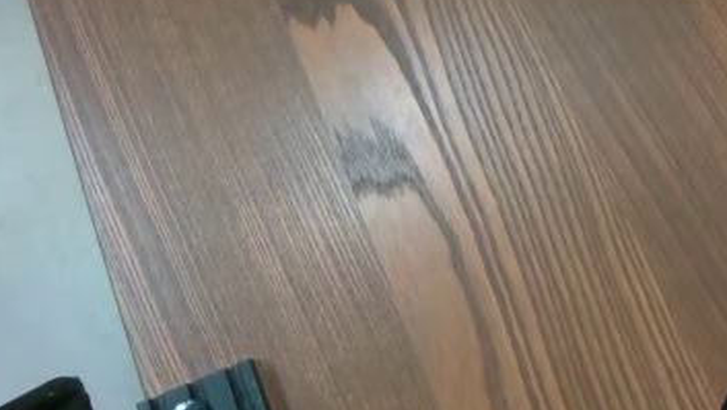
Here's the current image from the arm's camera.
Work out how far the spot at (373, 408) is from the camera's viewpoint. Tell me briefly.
Maybe 0.371 meters.

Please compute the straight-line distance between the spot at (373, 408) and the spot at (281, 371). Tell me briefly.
Best guess: 0.055 meters.

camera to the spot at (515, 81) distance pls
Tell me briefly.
Approximately 0.426 meters.

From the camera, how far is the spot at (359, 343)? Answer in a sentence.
The spot at (359, 343) sits about 0.380 meters away.

